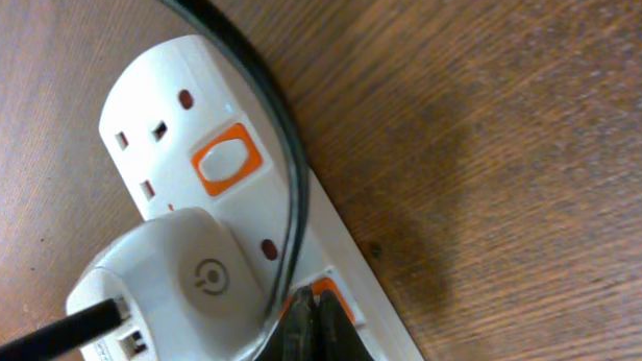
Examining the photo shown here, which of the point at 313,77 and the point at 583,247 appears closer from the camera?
the point at 583,247

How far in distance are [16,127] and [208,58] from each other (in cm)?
23.5

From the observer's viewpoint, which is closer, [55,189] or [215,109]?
[215,109]

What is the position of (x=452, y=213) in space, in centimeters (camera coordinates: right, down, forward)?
(3.8, 1.0, 9.8)

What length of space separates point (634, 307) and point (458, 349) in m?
0.05

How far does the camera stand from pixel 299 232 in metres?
0.10

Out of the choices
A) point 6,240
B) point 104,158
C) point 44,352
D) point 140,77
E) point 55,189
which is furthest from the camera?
point 6,240

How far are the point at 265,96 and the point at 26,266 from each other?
1.019 feet

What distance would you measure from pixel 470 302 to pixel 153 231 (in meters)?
0.09

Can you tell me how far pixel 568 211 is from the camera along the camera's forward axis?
0.274 feet

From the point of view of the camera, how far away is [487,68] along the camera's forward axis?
0.286ft

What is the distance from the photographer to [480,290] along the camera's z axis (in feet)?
0.32

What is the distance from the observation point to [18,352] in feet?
0.22

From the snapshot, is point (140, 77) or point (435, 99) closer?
point (435, 99)

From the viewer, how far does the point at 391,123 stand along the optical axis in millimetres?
102

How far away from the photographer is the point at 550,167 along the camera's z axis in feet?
0.28

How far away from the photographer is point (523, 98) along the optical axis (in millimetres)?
84

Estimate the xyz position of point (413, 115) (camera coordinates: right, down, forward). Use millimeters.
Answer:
(27, -19, 99)

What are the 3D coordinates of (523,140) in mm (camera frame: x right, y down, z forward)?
(51, -10, 86)

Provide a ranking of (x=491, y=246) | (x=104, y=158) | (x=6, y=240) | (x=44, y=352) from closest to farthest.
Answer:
1. (x=44, y=352)
2. (x=491, y=246)
3. (x=104, y=158)
4. (x=6, y=240)

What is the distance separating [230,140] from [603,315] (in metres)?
0.11

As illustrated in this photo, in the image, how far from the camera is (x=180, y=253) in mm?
83

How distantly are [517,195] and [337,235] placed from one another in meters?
0.05
